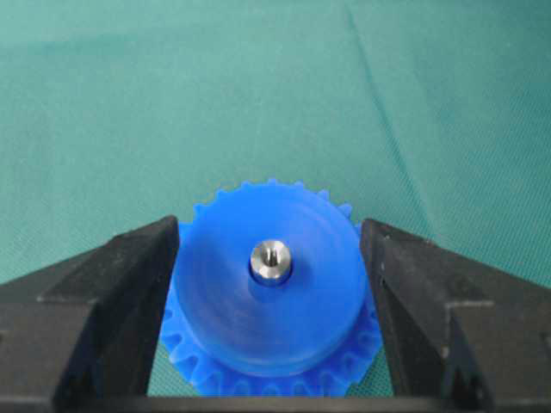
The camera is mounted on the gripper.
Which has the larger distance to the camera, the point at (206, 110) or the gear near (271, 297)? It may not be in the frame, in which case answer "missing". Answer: The point at (206, 110) is farther.
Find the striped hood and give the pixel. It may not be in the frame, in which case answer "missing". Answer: missing
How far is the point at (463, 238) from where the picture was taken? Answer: Approximately 22.4 cm.
